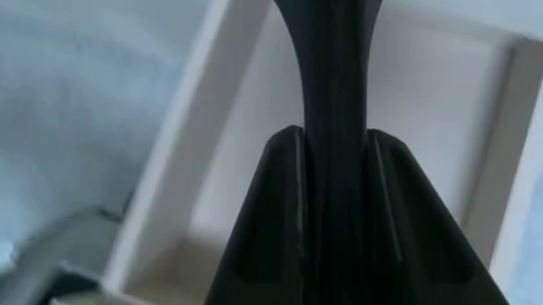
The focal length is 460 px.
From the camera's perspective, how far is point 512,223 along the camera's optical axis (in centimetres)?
41.6

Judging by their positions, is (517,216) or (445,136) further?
(445,136)

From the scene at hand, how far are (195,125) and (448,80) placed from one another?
31.9 cm

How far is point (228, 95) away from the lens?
0.57 meters

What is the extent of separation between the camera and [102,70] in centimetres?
115.7

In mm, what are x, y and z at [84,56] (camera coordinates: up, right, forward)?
(239, -465, 1173)

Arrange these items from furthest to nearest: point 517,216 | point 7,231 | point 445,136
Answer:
1. point 7,231
2. point 445,136
3. point 517,216

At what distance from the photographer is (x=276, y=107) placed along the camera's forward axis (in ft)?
1.98

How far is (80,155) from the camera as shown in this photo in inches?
44.01

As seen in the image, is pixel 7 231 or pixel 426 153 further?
pixel 7 231

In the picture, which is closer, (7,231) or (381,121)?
(381,121)

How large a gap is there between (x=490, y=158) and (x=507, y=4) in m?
0.25

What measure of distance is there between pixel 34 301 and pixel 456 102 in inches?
27.55

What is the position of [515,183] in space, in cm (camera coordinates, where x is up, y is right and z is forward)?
(-3.0, 23.4, 42.2)

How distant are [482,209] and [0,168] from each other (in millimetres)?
1107

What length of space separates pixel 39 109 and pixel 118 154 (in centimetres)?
24.6

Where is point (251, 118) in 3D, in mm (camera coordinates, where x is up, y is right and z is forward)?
(45, -26, 610)

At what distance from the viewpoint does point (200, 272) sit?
0.60 m

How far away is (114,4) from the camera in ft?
2.21

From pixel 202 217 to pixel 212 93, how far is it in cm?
18.0

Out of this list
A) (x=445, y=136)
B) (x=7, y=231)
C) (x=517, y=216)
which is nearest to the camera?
(x=517, y=216)

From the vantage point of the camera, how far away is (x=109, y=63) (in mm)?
1158

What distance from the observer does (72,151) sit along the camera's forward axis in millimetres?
1124
